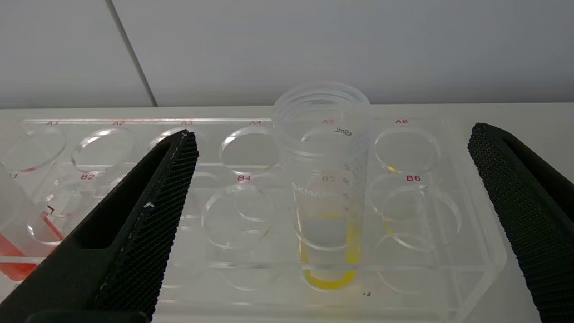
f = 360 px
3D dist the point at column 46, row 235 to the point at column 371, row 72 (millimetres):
243
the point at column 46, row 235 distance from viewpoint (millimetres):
178
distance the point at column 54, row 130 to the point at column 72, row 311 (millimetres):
195
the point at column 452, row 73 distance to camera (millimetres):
289
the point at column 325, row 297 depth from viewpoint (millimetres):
190
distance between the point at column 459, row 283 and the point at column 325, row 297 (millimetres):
71
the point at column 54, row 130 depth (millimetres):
224
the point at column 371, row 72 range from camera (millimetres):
293
